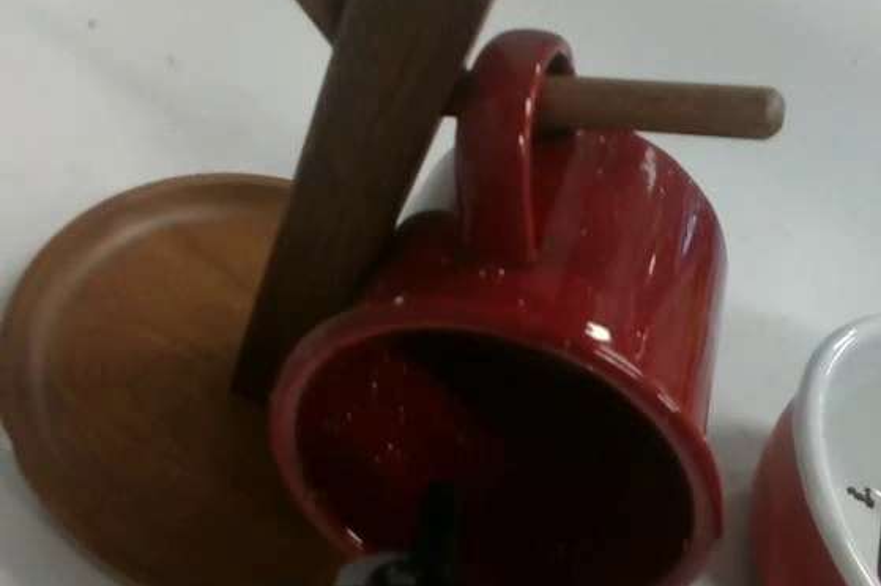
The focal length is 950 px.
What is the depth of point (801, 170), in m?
0.498
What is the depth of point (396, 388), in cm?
26.0
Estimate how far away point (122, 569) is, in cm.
24.5
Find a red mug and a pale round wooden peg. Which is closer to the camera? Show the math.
Red mug: at (631, 274), depth: about 20.0 cm
Pale round wooden peg: at (678, 109), depth: about 17.9 cm
Depths: 17.9 < 20.0
Closer: pale round wooden peg
